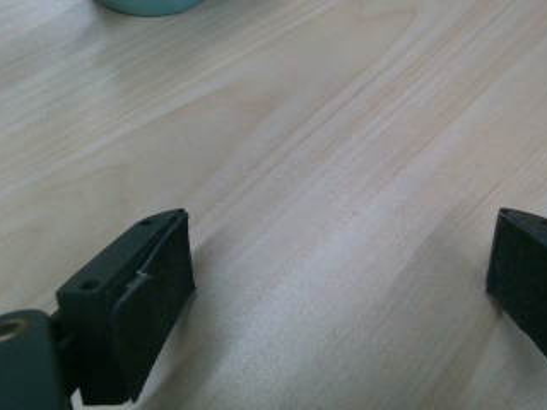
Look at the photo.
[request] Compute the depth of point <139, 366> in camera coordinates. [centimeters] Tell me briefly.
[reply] The estimated depth of point <139, 366> from the camera is 7.0cm.
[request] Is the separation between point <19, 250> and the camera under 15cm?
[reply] yes
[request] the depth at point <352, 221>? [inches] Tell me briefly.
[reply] The camera sees point <352, 221> at a depth of 4.4in.
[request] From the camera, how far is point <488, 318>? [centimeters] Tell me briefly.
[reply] From where the picture was taken, point <488, 318> is about 9.6cm away.
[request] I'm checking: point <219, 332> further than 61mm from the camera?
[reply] yes
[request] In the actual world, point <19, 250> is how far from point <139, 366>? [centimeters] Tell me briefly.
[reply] The distance of point <19, 250> from point <139, 366> is about 6.9cm.
